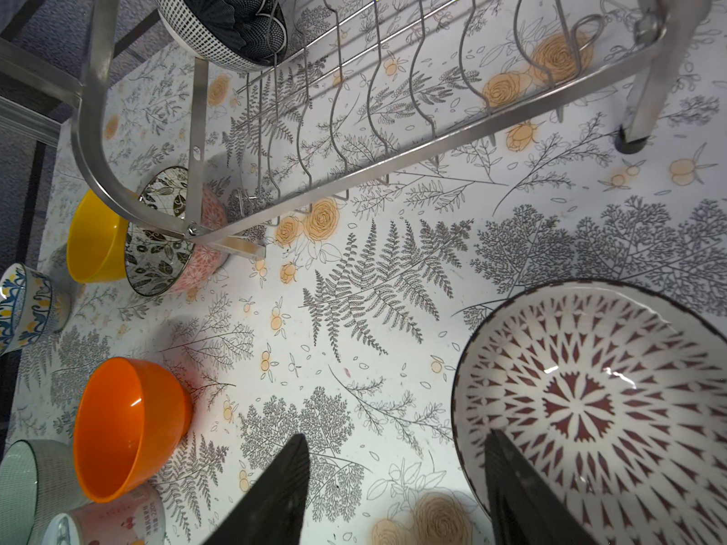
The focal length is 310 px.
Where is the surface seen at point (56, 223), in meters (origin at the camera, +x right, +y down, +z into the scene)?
(-0.528, -0.079, 0.587)

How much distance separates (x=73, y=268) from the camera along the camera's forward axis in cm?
38.3

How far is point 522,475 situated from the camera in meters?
0.071

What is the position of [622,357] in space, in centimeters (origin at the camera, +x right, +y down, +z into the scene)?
(13.3, 4.1, 14.4)

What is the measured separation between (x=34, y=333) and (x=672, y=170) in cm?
70.1

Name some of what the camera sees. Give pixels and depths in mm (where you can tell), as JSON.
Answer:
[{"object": "dark navy bowl", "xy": [231, 33]}, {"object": "white lattice-patterned bowl", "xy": [614, 410], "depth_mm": 146}]

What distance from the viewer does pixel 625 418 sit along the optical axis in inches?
5.63

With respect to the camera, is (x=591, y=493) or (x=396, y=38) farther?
(x=396, y=38)

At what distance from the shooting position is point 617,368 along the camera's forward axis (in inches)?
5.75

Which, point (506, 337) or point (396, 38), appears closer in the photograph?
point (506, 337)

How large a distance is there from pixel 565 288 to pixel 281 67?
13.96 inches

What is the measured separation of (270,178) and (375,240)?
0.143 meters

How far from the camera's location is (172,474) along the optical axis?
32.7cm

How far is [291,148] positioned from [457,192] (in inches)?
7.21

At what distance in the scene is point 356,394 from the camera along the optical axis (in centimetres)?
23.6

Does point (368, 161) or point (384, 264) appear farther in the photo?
point (368, 161)

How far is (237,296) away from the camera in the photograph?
1.061ft

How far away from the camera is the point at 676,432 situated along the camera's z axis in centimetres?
12.6
